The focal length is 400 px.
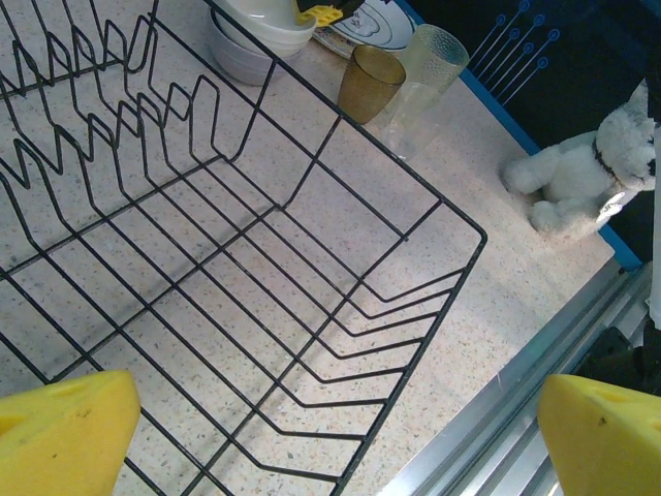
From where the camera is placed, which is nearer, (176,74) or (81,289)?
(81,289)

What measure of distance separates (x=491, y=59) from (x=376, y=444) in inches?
27.88

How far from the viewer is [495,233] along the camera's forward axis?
53.8 centimetres

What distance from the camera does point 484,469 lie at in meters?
0.358

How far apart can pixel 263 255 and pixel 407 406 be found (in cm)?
19.1

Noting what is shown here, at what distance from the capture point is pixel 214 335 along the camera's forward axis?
1.077 ft

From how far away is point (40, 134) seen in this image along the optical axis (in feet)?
1.175

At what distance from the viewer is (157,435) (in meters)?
0.278

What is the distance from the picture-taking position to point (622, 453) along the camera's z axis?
67mm

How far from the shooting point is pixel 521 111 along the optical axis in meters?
0.731

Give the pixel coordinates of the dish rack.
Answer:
(413, 179)

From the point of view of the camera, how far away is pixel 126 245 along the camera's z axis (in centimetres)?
33.8

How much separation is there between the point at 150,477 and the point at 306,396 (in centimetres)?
12.4

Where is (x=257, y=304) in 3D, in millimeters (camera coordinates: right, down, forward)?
(-65, 50, 357)

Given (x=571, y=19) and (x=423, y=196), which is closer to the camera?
(x=423, y=196)

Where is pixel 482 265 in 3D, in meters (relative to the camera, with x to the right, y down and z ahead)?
(0.188, 0.022, 0.496)

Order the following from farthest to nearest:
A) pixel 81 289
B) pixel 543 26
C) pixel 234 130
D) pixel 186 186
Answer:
1. pixel 543 26
2. pixel 234 130
3. pixel 186 186
4. pixel 81 289

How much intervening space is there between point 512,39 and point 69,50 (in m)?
0.680
